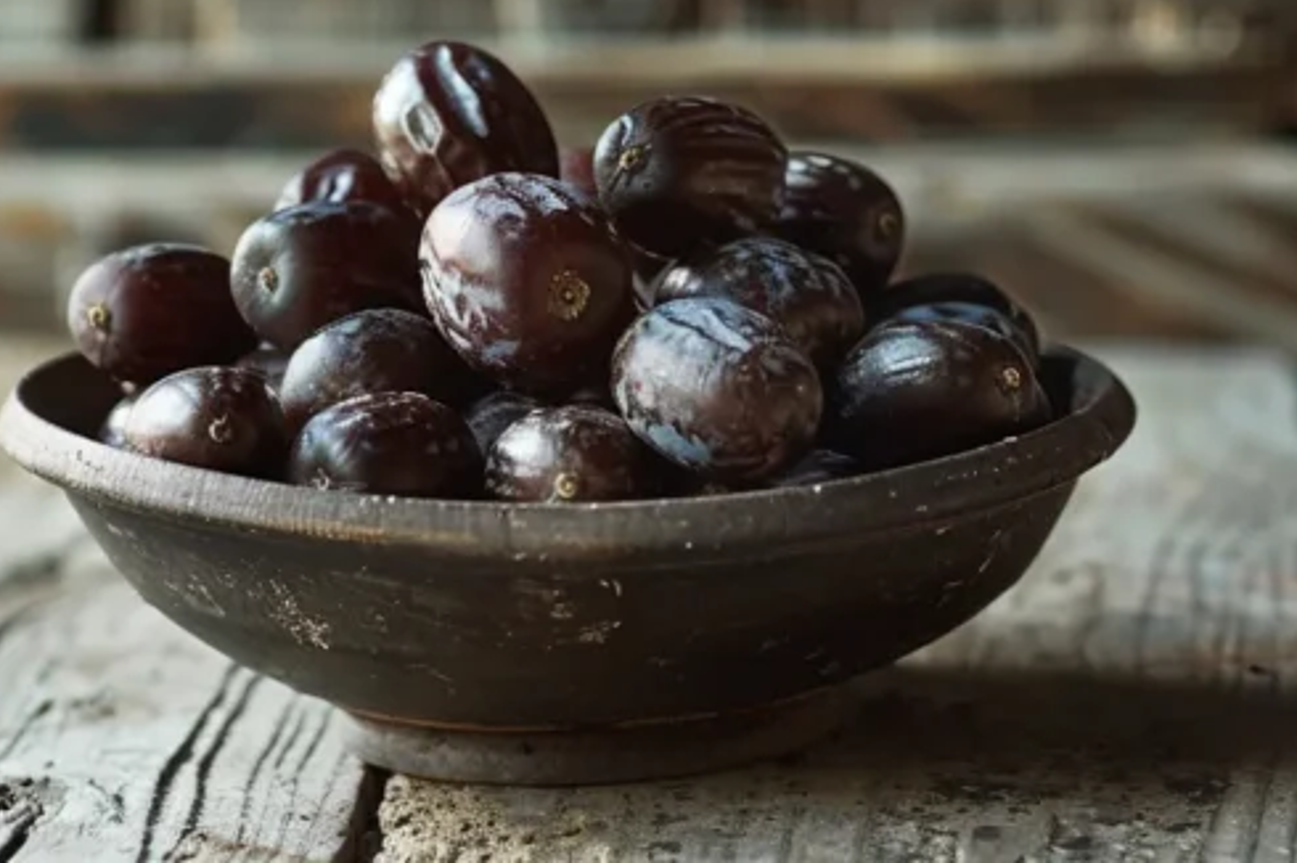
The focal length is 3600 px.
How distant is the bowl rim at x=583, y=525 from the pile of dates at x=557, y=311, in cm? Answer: 3.6 centimetres.
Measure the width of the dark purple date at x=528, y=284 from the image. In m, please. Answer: 0.029 metres.
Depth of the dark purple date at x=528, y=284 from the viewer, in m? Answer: 0.528 metres.
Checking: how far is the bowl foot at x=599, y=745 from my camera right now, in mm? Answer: 570 millimetres.
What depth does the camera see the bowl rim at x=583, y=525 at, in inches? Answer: 20.2 inches.
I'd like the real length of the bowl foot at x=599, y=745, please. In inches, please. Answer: 3.0 inches.
